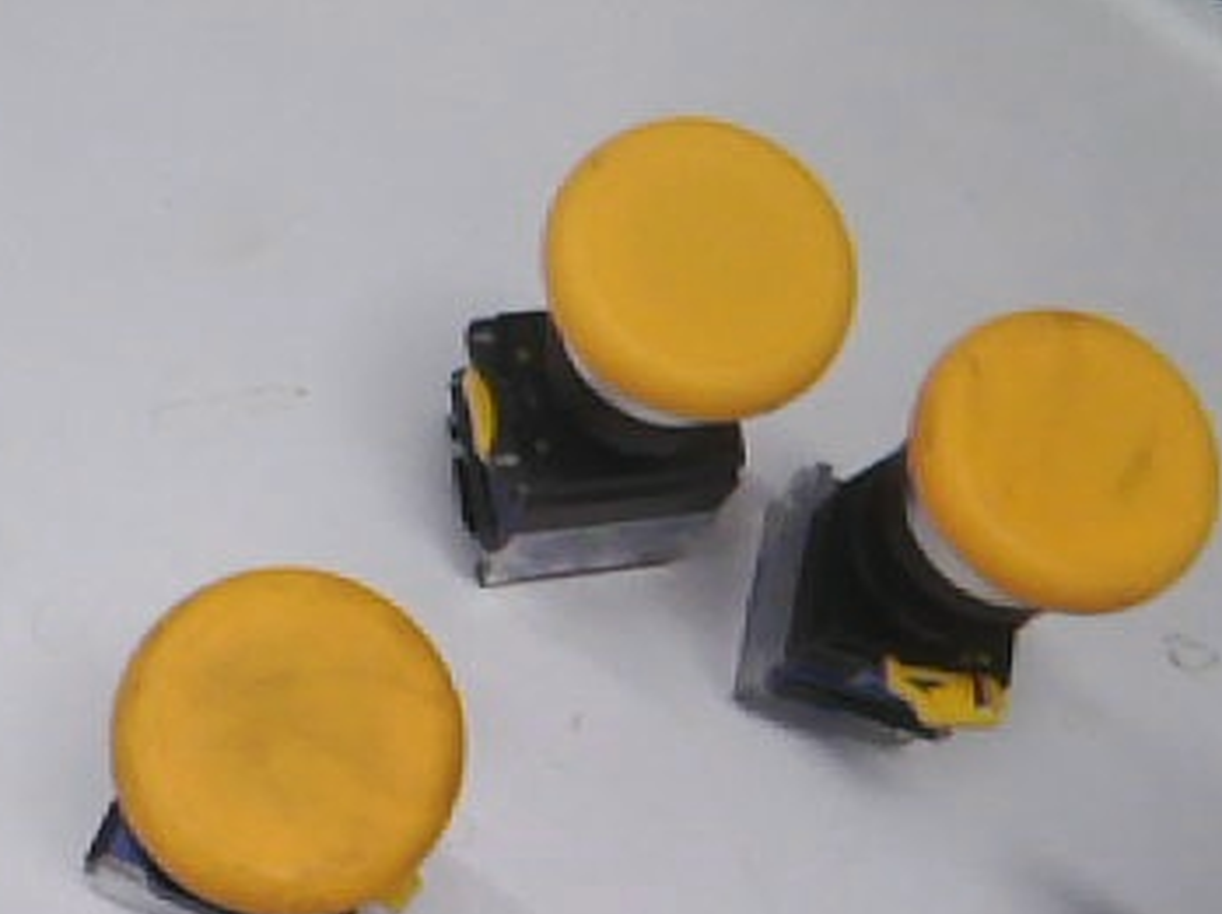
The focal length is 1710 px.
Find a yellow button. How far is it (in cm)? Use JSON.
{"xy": [292, 723], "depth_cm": 18.3}
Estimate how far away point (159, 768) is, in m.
0.18
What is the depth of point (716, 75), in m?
0.30
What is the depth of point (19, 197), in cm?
27.5
